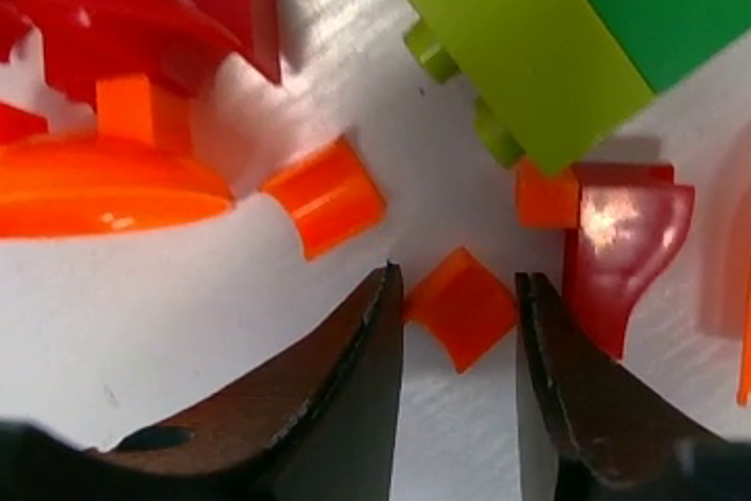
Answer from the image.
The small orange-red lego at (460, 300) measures 0.017 m across.
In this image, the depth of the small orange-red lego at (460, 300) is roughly 0.149 m.
